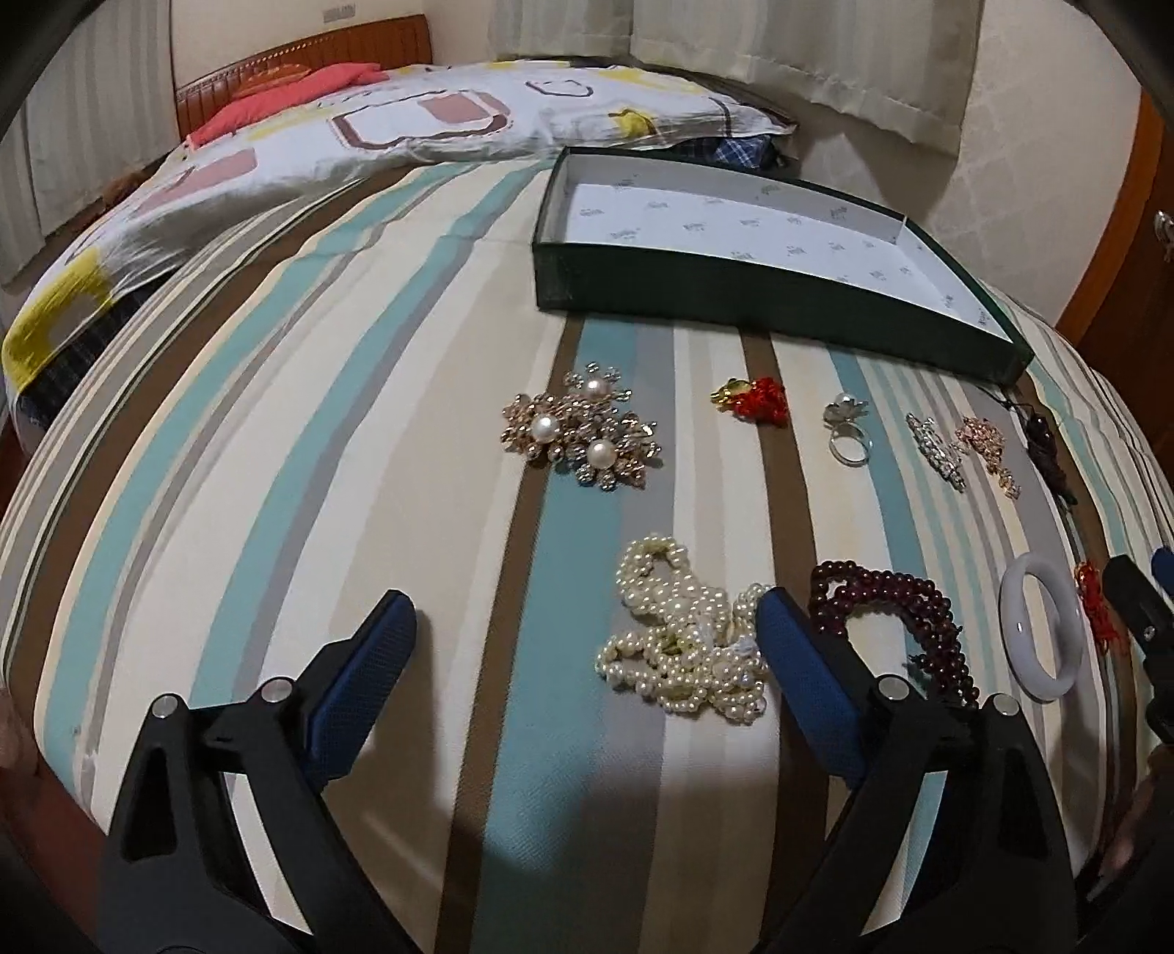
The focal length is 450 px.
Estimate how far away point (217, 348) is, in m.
0.18
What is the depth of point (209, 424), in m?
0.15
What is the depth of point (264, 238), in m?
0.28
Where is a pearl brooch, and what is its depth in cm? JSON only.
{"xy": [580, 428], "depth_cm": 14.5}
